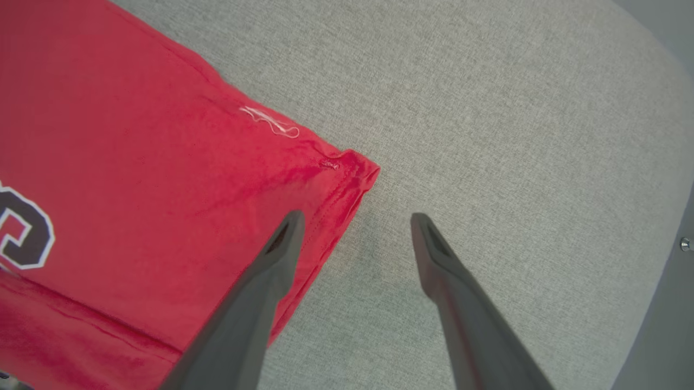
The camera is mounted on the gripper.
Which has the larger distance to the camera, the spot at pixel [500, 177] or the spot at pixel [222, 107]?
The spot at pixel [500, 177].
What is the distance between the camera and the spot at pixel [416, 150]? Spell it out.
Eighteen centimetres.
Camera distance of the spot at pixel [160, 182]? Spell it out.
Sixteen centimetres.
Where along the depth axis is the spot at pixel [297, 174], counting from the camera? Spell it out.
Seventeen centimetres.
